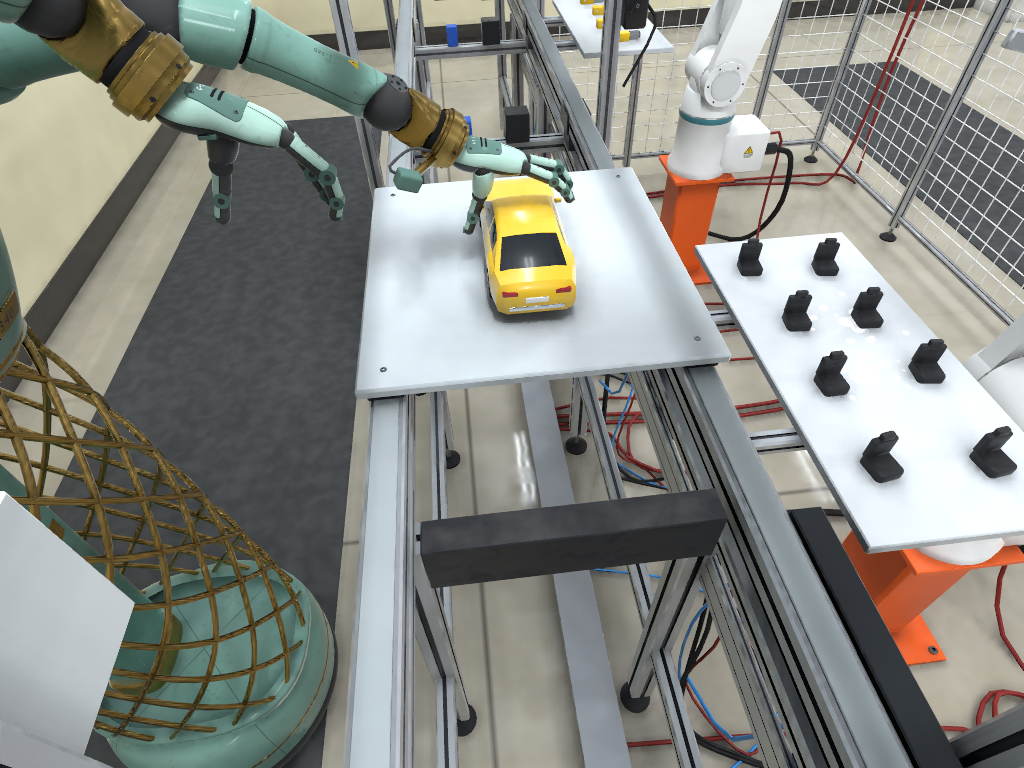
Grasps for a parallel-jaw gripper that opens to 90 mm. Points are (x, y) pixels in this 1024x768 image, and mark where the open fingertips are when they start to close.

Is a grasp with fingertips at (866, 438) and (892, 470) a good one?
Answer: Yes

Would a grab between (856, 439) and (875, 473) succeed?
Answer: Yes

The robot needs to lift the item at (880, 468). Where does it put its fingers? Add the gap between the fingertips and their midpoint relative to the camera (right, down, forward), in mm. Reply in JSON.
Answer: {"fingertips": [[857, 463], [897, 452]], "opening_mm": 46, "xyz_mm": [354, 72, 573]}

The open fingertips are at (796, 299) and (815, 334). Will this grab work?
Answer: Yes

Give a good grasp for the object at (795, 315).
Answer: [[771, 315], [821, 316]]

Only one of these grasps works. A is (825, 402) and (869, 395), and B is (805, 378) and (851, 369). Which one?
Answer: B

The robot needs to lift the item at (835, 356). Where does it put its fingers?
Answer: [[808, 383], [854, 373]]

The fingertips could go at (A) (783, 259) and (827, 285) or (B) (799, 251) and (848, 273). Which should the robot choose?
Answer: B

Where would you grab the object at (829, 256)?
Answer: [[802, 249], [847, 273]]

